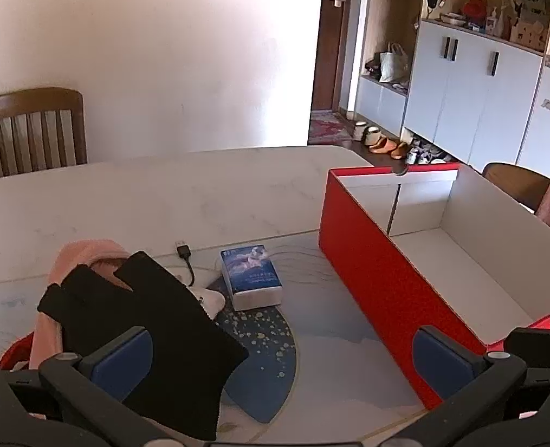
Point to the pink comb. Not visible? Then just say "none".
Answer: none
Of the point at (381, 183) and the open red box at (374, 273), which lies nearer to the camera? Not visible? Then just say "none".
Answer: open red box at (374, 273)
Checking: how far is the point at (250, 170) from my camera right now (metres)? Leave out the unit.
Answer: 0.700
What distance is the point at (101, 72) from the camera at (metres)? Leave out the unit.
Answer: 1.184
